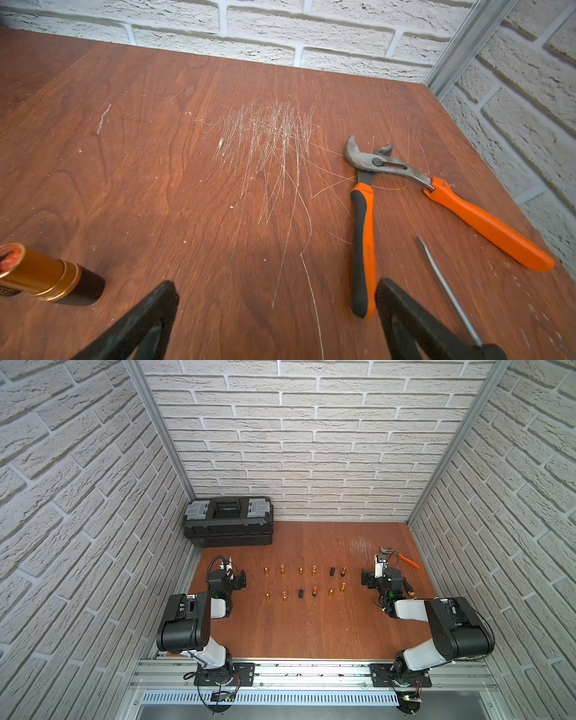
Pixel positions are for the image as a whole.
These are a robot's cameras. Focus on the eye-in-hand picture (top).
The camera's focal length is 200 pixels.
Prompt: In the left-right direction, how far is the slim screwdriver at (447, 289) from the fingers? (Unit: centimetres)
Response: right 13.4 centimetres

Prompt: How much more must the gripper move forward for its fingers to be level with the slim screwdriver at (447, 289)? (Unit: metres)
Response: about 0.046 metres

